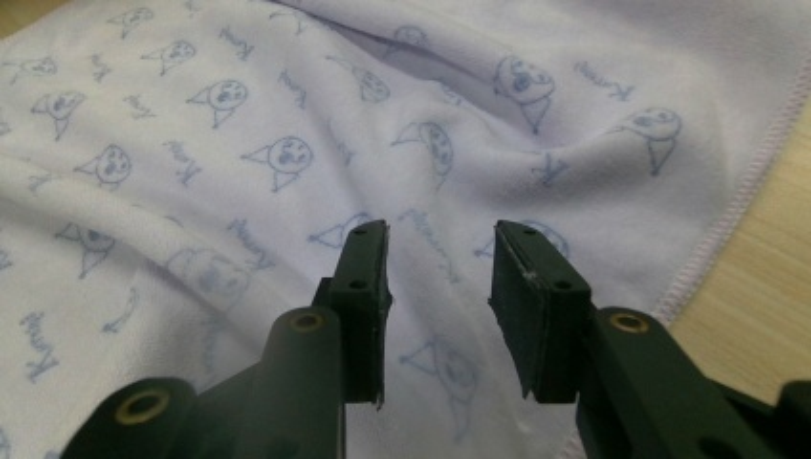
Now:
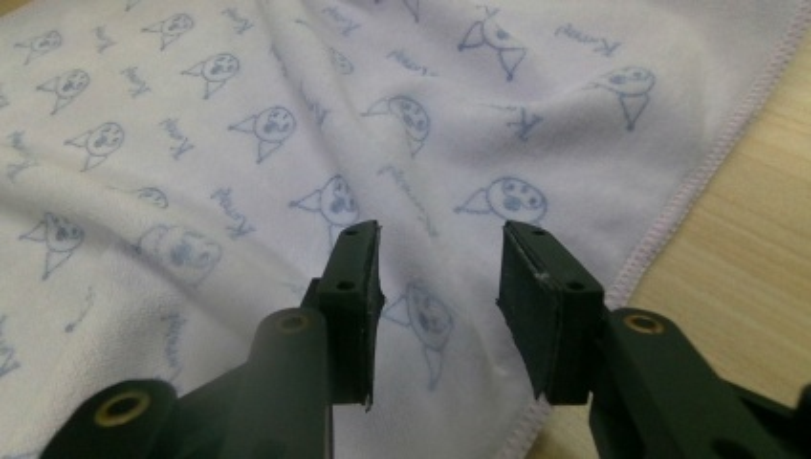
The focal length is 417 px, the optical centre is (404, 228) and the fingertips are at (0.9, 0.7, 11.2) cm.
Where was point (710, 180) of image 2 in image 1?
[734, 230]
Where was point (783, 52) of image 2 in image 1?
[797, 95]
